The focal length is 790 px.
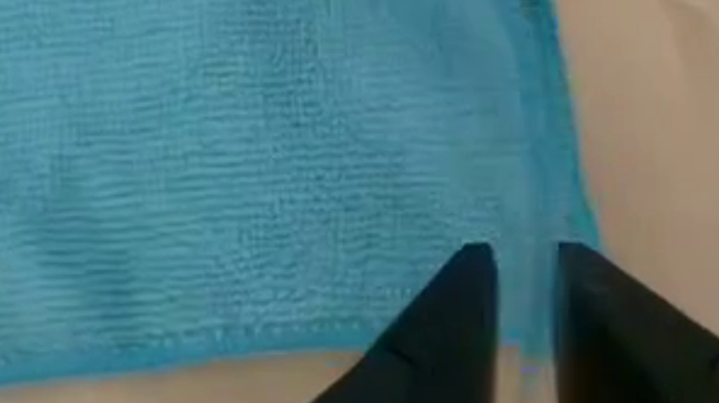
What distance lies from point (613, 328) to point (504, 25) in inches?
3.49

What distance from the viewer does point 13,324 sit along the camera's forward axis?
0.510 feet

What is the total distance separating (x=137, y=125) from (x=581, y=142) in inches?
3.38

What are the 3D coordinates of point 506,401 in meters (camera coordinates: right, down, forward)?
(0.028, 0.037, 0.148)

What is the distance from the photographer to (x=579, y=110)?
0.494 feet

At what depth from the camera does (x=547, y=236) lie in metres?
0.149

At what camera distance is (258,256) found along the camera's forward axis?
0.153m

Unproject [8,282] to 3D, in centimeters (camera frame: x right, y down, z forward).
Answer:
(-6.5, 1.5, 15.6)

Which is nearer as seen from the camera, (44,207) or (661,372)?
(661,372)

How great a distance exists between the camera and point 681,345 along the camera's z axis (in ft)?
0.236

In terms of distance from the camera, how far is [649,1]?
15.1cm

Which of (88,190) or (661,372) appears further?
(88,190)

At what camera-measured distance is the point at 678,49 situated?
15.0cm

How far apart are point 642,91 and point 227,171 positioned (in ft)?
0.271

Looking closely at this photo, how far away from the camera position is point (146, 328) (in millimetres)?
153

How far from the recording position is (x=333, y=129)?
0.152 metres

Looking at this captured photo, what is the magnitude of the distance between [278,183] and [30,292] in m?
0.050

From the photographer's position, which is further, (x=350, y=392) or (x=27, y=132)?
(x=27, y=132)

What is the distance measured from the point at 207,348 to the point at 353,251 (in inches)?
1.27

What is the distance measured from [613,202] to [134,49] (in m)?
0.098

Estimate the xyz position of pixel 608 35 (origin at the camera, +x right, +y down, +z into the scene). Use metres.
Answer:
(0.050, -0.033, 0.151)
